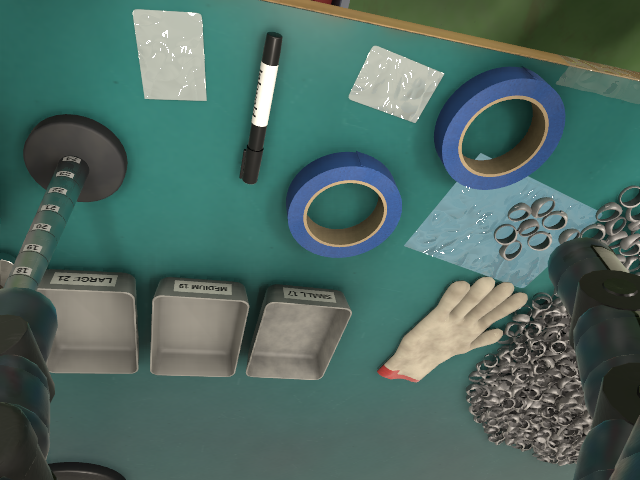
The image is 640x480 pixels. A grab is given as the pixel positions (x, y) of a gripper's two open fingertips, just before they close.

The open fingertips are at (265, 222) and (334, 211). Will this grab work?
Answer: Yes

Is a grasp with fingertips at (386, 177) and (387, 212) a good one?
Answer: No

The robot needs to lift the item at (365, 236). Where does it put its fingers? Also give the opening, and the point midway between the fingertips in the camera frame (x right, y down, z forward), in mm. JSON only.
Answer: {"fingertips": [[277, 220], [318, 209]], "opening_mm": 43, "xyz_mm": [-22, -25, 502]}

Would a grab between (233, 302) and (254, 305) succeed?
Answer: Yes

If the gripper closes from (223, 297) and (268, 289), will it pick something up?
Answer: No

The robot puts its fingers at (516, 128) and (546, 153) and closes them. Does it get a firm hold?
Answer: Yes

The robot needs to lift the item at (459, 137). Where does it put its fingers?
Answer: [[436, 173], [472, 145]]

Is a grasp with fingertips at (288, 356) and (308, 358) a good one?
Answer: No

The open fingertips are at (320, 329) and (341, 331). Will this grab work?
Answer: Yes

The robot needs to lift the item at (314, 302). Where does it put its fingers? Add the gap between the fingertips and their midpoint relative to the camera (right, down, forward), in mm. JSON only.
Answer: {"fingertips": [[313, 331], [344, 337]], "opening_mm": 44, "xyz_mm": [12, 119, 630]}

